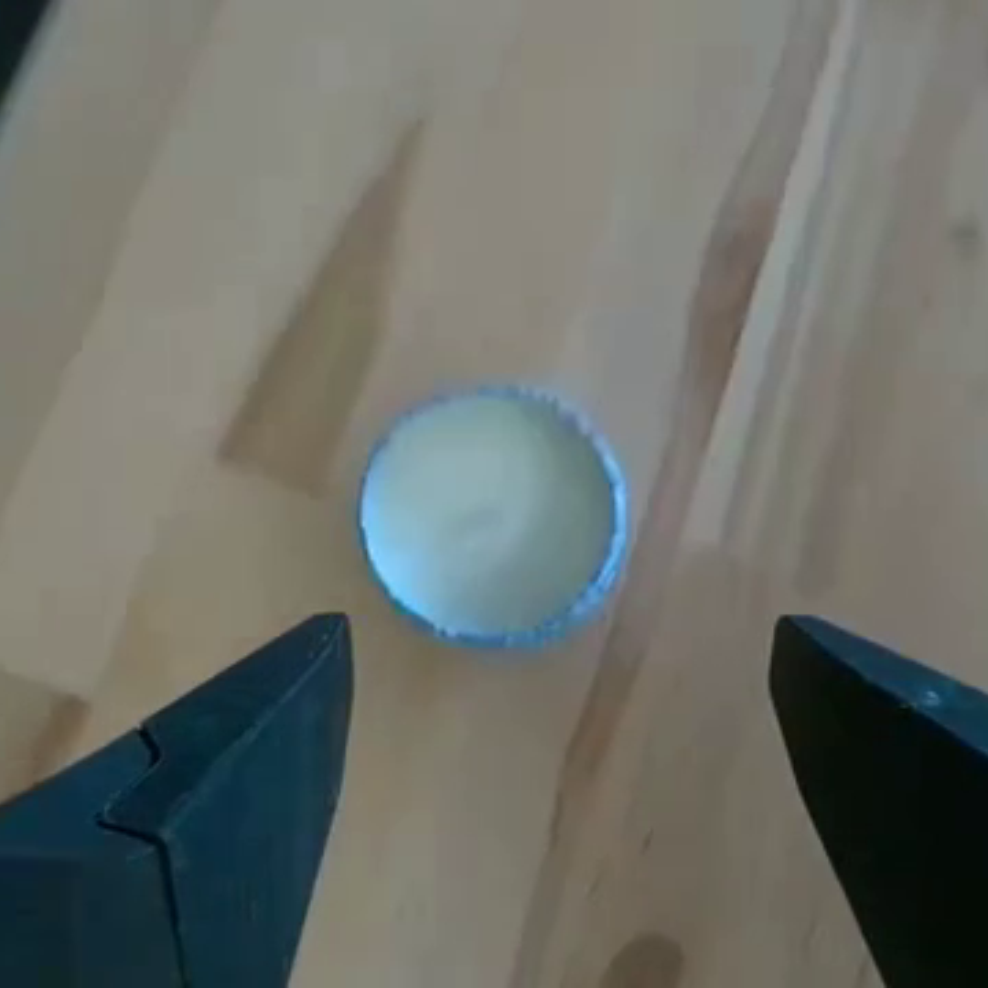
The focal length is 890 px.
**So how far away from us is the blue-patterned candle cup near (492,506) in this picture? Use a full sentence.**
Relative to the camera, the blue-patterned candle cup near (492,506) sits at a depth of 20.5 cm.

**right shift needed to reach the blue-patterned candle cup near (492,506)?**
Nope.

